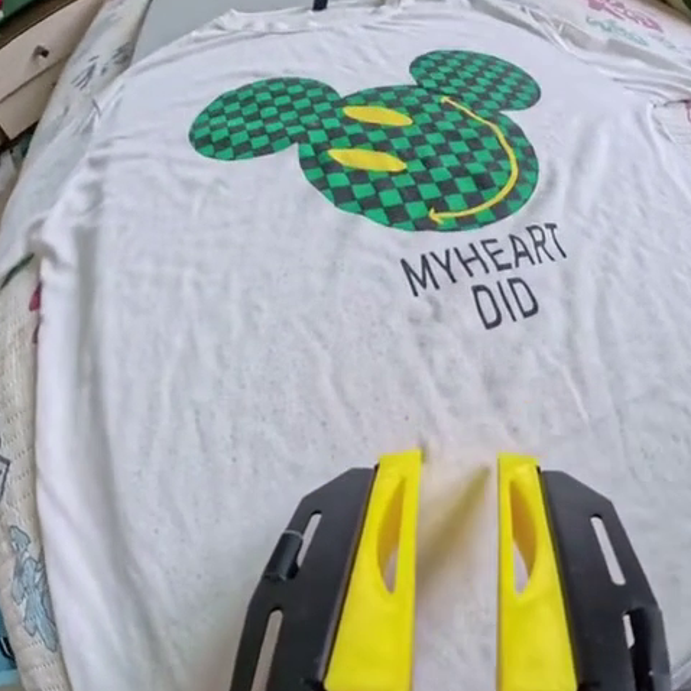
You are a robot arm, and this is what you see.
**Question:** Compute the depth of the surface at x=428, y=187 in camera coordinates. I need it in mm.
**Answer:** 251 millimeters from the camera.

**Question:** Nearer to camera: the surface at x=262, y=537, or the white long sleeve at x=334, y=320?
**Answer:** The closer one is the surface at x=262, y=537.

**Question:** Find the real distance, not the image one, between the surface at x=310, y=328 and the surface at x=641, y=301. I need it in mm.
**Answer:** About 195 millimeters apart.

